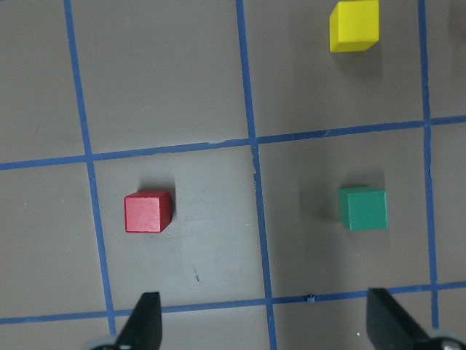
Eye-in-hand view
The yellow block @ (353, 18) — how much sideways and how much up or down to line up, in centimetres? right 12.8 cm / up 21.8 cm
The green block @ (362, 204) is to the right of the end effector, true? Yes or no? yes
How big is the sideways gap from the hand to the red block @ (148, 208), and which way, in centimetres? left 12.8 cm
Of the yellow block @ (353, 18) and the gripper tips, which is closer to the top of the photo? the yellow block @ (353, 18)
